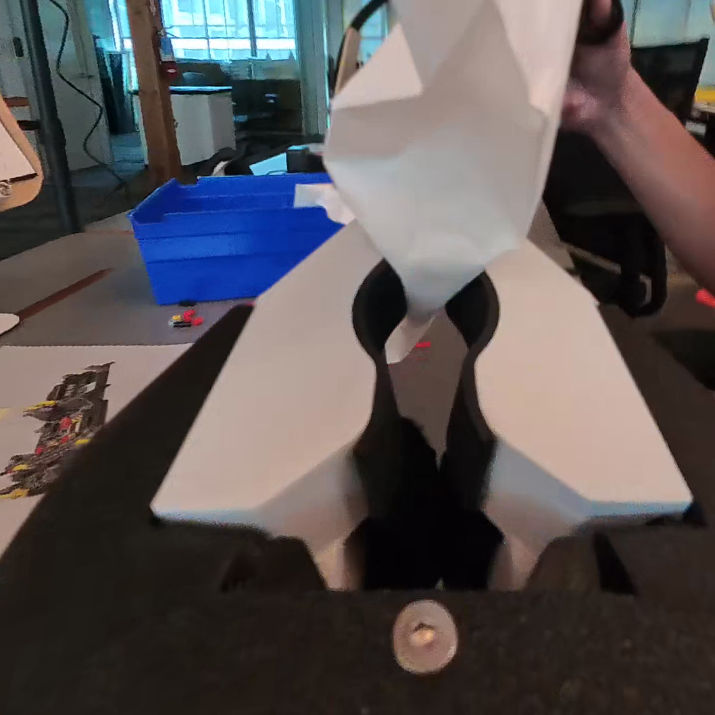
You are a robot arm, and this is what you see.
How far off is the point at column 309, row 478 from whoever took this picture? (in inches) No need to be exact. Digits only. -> 3
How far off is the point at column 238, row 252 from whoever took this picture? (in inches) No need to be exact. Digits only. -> 23
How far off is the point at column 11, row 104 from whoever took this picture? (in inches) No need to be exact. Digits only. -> 175
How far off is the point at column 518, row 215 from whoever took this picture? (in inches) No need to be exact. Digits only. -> 3
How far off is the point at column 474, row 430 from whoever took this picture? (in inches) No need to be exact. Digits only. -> 3
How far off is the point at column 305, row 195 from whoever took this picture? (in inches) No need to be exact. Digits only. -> 22
